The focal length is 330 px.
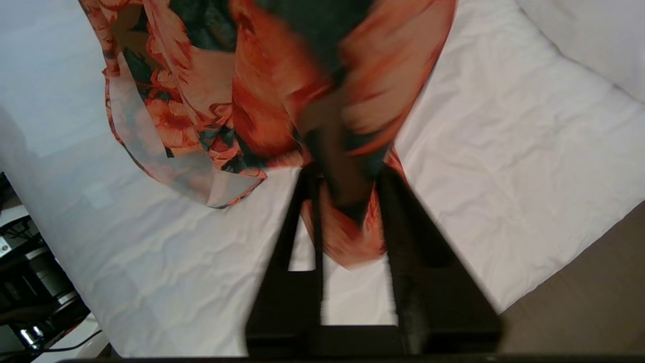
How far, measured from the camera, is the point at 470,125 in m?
0.638

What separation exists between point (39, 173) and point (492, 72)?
2.873 feet

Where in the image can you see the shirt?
(347,237)

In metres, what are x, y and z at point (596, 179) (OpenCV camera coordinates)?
(0.563, -0.007, 0.654)

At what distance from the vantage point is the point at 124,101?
57.1cm

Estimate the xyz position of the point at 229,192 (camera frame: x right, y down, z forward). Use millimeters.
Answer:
(-167, 17, 566)

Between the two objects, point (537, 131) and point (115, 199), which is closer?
point (115, 199)

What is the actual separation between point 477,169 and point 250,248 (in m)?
0.452

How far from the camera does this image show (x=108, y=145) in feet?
1.821

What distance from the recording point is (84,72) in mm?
572

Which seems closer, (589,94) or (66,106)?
(66,106)

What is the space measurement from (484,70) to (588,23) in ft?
0.683

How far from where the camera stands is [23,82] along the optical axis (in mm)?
560

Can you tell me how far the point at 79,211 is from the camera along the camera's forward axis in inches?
21.16

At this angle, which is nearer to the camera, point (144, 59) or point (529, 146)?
point (144, 59)

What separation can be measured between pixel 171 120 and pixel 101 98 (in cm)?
21.7

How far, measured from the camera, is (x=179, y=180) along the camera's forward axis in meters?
0.560

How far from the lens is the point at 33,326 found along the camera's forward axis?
2.630 ft
